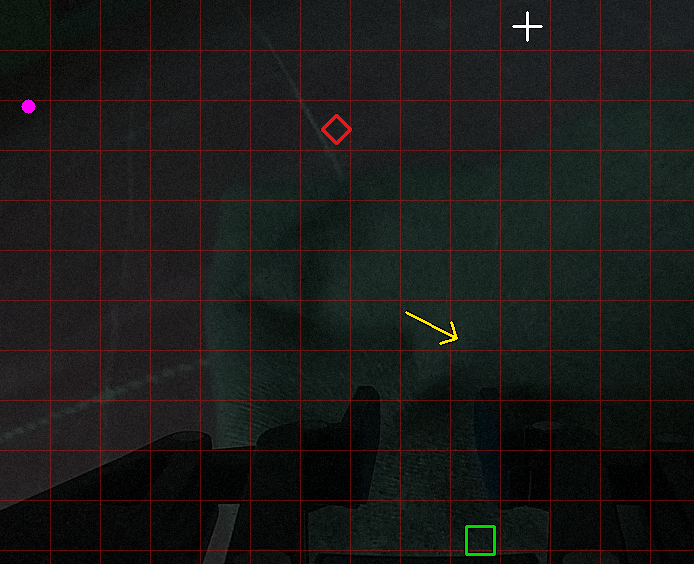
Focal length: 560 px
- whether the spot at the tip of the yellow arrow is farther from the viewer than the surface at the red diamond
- nope
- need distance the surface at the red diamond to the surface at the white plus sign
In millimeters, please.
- 199 mm
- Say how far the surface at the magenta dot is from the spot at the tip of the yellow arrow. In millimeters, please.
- 821 mm
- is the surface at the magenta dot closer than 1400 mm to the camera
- yep
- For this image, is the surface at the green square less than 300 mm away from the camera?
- yep
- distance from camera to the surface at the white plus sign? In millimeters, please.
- 424 mm
